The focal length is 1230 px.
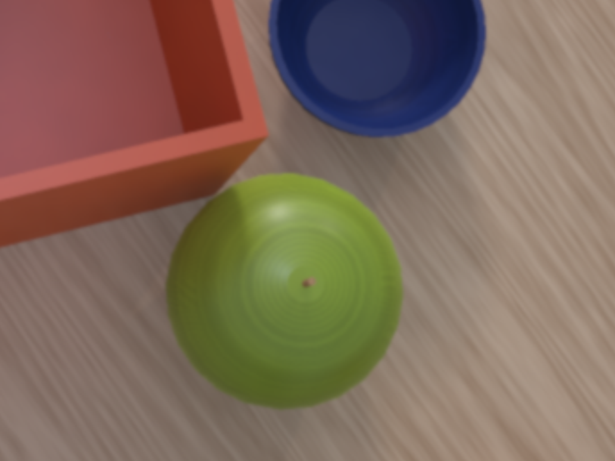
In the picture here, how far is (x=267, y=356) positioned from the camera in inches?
15.92

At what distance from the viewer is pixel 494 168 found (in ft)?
1.648

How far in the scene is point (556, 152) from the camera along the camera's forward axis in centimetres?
50.8

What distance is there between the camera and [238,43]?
14.25 inches
